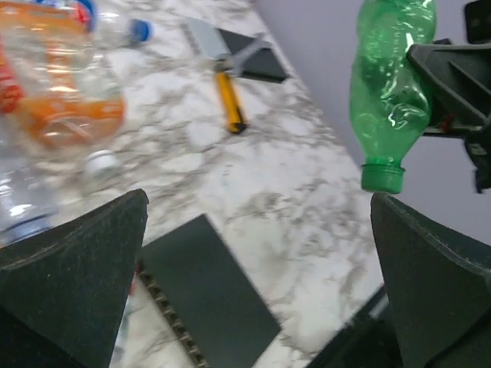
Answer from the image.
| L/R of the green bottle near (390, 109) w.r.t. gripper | Right. |
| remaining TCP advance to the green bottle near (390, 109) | 11 cm. |
